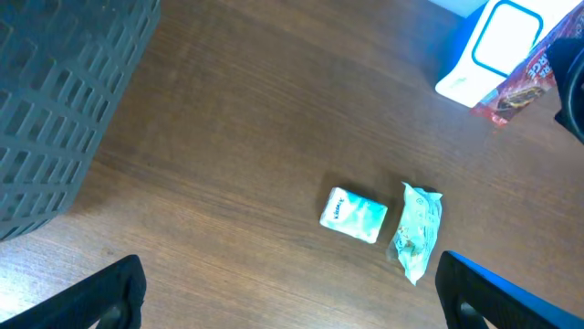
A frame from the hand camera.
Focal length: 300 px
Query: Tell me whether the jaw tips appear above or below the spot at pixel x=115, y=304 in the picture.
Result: above
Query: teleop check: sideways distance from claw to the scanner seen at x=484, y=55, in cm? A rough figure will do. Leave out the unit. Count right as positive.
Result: 26
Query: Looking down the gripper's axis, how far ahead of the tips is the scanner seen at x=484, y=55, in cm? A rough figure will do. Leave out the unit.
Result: 35
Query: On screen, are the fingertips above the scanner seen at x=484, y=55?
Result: no
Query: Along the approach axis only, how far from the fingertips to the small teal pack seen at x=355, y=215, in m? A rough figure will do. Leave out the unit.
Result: 0.25
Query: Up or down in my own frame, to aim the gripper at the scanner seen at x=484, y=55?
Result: up
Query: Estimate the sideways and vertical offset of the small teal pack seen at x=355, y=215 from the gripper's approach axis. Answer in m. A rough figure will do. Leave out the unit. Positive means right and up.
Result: (0.08, -0.15)
